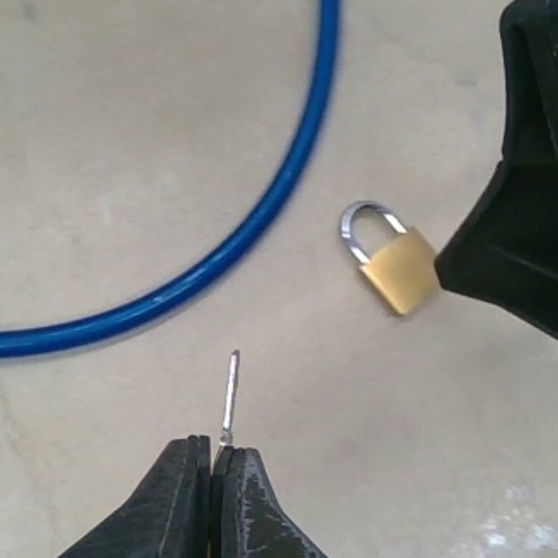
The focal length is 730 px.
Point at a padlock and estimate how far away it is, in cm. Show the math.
Location: (397, 271)
Opposite edges: (351, 204), (428, 298)
Size in the image = sqrt((428 - 351)**2 + (298 - 204)**2) = 122 px
Actual size ~ 6.1 cm
Distance from the camera = focal length * actual size / size in the image = 730 * 6.1 / 122 = 36.5 cm
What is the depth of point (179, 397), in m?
0.334
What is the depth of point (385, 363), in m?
0.357
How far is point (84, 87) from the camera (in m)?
0.352
